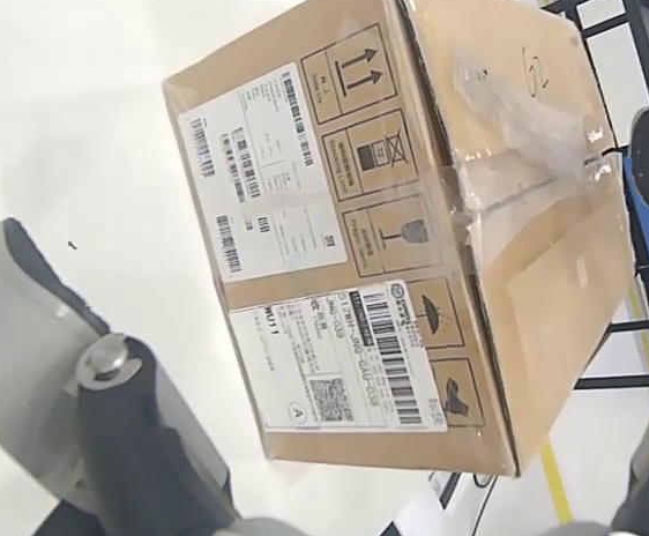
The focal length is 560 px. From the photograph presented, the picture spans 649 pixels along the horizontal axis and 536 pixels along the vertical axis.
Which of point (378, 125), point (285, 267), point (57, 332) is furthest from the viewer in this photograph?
point (285, 267)

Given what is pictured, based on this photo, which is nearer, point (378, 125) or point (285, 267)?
point (378, 125)

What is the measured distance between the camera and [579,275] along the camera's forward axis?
1.119 ft

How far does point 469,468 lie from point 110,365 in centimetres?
21.8

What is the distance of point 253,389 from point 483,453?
0.468 feet

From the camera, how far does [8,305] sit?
8.6 cm

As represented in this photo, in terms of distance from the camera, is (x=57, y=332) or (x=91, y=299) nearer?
(x=57, y=332)

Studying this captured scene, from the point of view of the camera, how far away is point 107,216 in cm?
29.9

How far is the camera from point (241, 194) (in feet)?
1.014

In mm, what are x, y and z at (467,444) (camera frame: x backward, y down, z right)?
(-258, 82, 66)

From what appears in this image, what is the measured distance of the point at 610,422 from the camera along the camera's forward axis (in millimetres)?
2516

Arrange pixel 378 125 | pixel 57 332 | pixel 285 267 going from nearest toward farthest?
1. pixel 57 332
2. pixel 378 125
3. pixel 285 267

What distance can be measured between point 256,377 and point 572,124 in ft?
0.896

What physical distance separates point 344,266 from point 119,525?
21.1 centimetres

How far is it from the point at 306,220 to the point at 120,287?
0.099 meters

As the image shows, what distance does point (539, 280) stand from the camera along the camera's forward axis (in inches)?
11.30

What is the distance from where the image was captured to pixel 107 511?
0.234 ft

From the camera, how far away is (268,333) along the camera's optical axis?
321mm

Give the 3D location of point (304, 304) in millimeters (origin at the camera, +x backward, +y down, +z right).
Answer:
(-299, 19, -10)

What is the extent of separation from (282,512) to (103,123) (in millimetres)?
242

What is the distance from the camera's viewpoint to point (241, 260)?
0.320 m

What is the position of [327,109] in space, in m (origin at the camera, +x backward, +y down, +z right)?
(-0.259, -0.075, 0.001)
